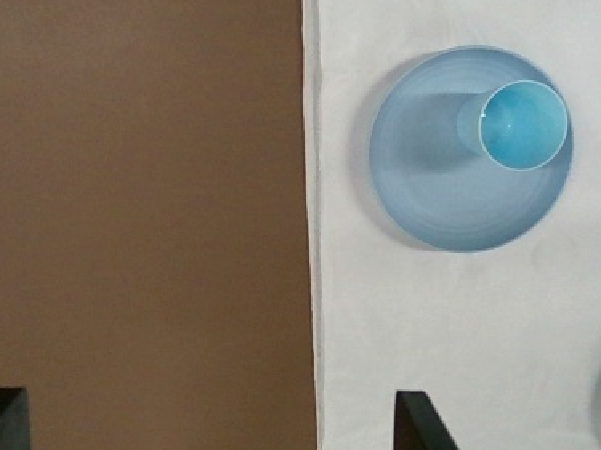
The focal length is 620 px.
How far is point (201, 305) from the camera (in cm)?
63.9
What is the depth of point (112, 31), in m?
0.59
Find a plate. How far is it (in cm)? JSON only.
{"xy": [449, 197], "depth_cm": 61.4}
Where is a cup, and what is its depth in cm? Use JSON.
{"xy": [513, 125], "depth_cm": 57.9}
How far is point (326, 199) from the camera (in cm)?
62.0
